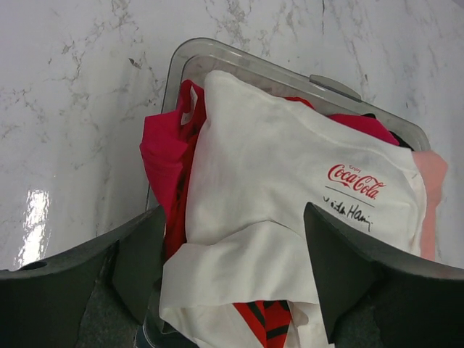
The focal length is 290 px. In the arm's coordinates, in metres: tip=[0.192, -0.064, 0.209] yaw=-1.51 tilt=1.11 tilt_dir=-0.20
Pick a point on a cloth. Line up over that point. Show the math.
Cloth: at (243, 237)
Where the gripper would land: (171, 215)
Error right in the image ≈ 0.054 m
Error up in the image ≈ -0.019 m
Image right, in the arm's axes = (cos(yaw), sin(yaw)) = (cos(-1.51), sin(-1.51)) = (0.061, -0.998)
Image up, in the arm's axes = (-sin(yaw), cos(yaw)) = (0.998, 0.061)
Move = error right * image right + error up * image up = 0.054 * (0.061, -0.998) + (-0.019) * (0.998, 0.061) = (-0.016, -0.055) m
Target = tip + move = (0.192, -0.064) + (-0.016, -0.055) = (0.176, -0.119) m
Distance to move = sqrt((-0.016)^2 + (-0.055)^2) = 0.057 m
Lined up already (within 0.02 m)? 0.057 >= 0.02, so no
